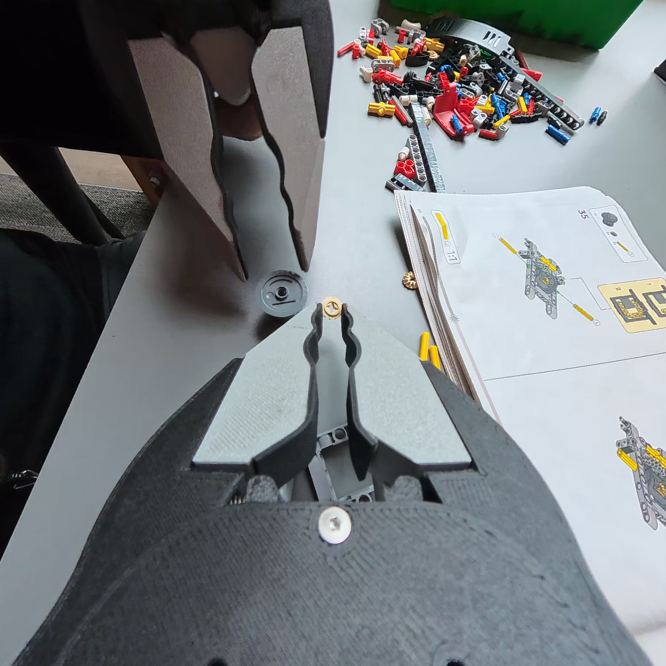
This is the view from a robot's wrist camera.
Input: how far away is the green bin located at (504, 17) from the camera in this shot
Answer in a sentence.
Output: The green bin located at (504, 17) sits about 13.0 in away.
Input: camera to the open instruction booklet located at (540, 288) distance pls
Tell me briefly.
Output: Looks like 7.8 in.
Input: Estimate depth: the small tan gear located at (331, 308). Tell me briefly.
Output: 6.1 in, roughly.
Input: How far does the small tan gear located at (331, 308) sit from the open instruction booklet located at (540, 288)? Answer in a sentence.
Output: It's about 6.2 in.
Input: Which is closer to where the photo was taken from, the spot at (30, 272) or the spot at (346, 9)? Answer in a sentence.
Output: The spot at (30, 272) is closer.
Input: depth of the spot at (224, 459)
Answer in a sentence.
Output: It's roughly 2.5 in from the lens.
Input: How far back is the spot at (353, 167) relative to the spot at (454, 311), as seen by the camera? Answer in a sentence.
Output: The gap is 2.2 in.
